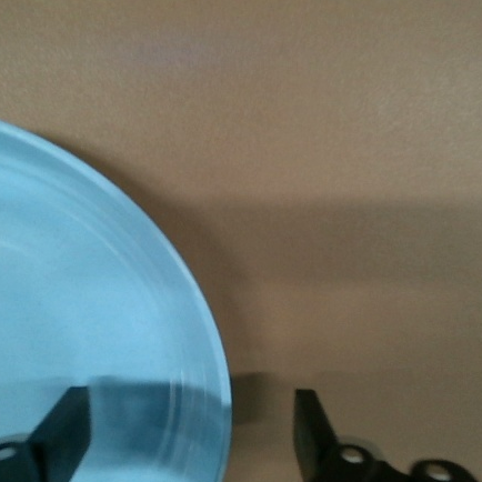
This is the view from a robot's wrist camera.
The blue plate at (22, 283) — left of the gripper or not? Answer in JSON. Answer: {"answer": true}
